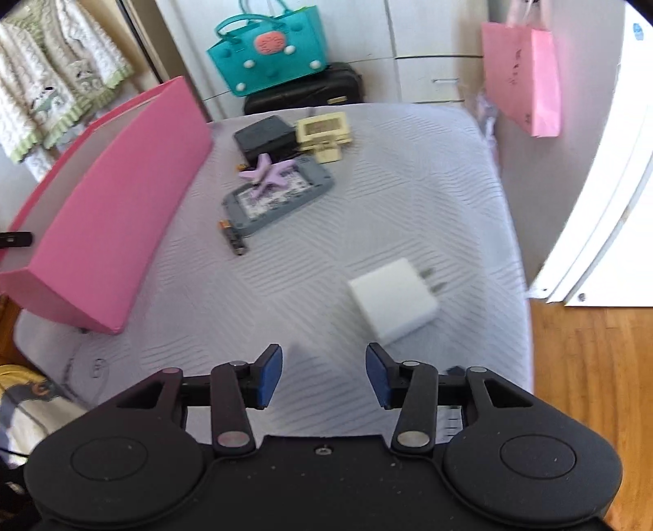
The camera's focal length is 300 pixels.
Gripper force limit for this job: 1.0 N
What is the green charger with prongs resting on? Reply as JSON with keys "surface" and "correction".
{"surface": "light quilted cover", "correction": "the charger is white, not green"}
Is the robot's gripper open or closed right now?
Open
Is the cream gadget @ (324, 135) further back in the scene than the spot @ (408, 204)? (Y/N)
Y
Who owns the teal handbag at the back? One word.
Unknown
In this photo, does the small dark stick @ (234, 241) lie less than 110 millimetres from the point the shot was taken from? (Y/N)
N
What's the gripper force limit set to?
1.0 N
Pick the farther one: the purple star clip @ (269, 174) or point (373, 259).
purple star clip @ (269, 174)
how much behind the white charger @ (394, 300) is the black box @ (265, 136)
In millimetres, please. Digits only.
128
